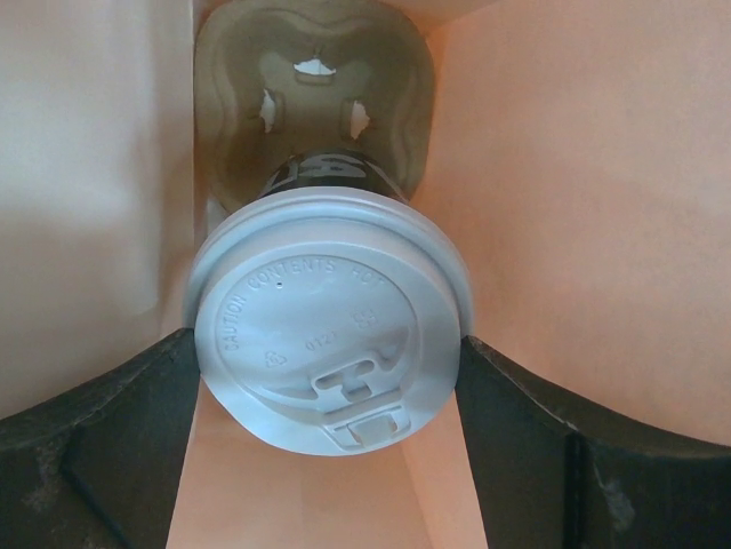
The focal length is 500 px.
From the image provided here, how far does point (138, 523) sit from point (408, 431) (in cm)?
7.6

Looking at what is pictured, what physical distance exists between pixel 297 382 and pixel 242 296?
3.1cm

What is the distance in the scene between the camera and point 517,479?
9.7 cm

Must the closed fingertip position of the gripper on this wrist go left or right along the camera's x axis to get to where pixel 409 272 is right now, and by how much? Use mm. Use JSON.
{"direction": "right", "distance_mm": 23}

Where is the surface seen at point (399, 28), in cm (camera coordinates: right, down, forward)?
(1.3, -9.7, 19.5)

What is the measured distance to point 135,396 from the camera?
95mm

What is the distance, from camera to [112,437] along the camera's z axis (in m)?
0.09

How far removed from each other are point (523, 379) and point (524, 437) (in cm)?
1.5

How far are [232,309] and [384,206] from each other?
49 millimetres

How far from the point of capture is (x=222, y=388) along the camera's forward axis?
0.451 feet

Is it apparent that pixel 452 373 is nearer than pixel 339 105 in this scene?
Yes

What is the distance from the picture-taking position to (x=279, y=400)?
0.14 m

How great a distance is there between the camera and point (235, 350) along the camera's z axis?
0.14m

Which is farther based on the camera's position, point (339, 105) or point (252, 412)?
point (339, 105)

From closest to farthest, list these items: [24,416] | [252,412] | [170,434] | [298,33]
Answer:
[24,416], [170,434], [252,412], [298,33]

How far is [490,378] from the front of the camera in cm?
11.3

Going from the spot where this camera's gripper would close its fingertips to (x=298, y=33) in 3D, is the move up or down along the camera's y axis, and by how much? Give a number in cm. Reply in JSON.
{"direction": "up", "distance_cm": 11.4}

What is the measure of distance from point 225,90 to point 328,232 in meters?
0.11

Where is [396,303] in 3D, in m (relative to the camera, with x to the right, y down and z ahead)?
(0.008, 0.008, 0.131)

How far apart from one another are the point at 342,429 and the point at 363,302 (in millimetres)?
41

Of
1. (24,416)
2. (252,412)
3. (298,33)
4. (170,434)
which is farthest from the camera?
(298,33)

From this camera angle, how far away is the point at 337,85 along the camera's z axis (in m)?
0.20

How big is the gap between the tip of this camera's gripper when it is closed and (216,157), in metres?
0.11

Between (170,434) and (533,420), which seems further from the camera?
(170,434)

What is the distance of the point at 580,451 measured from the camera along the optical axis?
73 millimetres

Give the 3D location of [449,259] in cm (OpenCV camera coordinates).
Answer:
(2.2, -0.4, 13.4)

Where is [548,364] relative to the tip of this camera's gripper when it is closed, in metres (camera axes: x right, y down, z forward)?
(0.072, 0.010, 0.017)
